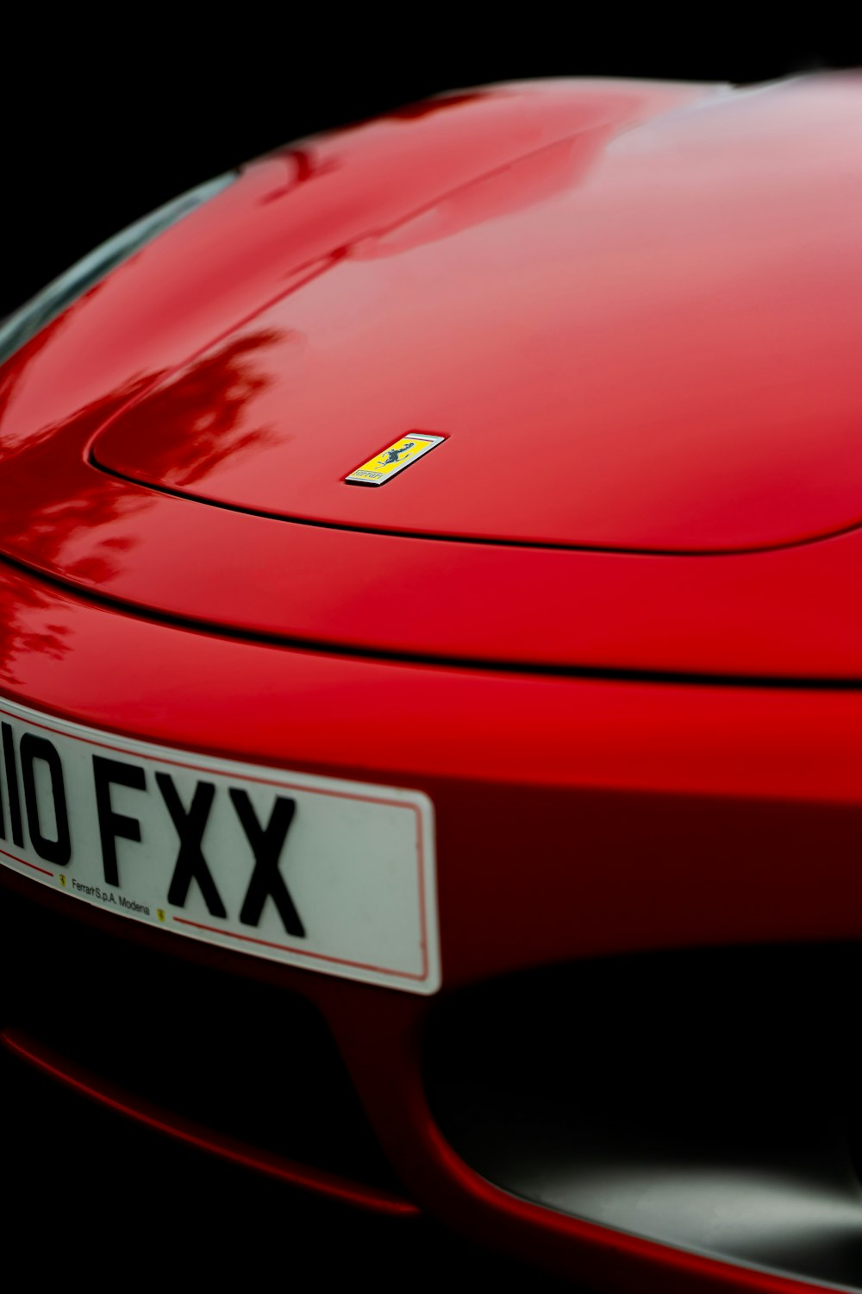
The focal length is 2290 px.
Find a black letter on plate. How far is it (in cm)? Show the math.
Pixel: (266, 861)
Opposite edges: (245, 791), (289, 933)
Apparent span = √((289 − 245)² + (933 − 791)²) = 149 px
Real span ≈ 8.3 cm
Depth = focal length × real span / apparent span = 2290 × 8.3 / 149 = 127.6 cm
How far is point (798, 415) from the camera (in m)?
1.356
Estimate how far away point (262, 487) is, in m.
1.450
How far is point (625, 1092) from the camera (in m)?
1.304
